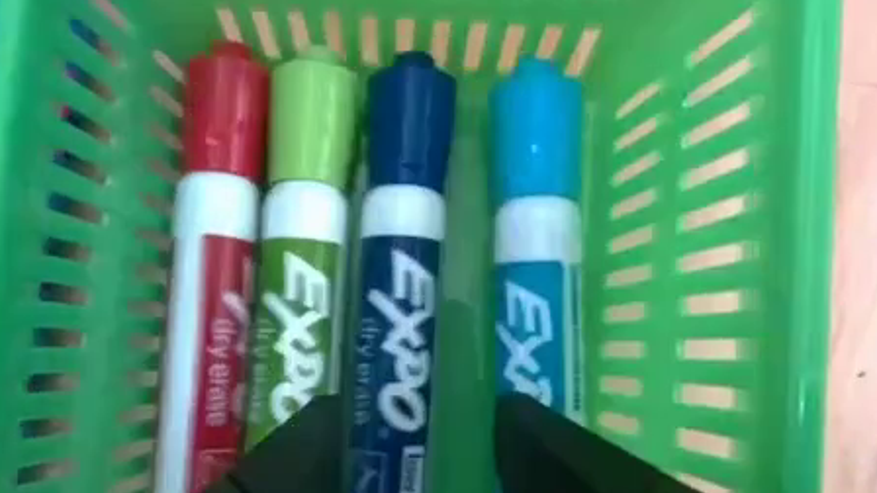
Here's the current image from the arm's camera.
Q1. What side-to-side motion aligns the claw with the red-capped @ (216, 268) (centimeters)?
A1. For the red-capped @ (216, 268): 3.9 cm to the left.

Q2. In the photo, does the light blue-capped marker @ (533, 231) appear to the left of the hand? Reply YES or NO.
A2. NO

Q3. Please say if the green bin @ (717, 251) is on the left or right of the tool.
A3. Right, judging by the image.

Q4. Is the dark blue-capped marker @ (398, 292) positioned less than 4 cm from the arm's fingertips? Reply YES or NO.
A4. YES

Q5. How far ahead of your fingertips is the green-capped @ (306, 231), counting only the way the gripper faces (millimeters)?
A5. Roughly 22 mm.

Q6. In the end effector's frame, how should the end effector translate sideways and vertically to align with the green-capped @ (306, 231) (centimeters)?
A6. To center the green-capped @ (306, 231) on the tool axis, the gripper moves 2.2 cm to the left and 2.9 cm up.

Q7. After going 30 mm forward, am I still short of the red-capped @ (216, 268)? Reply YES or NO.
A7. NO

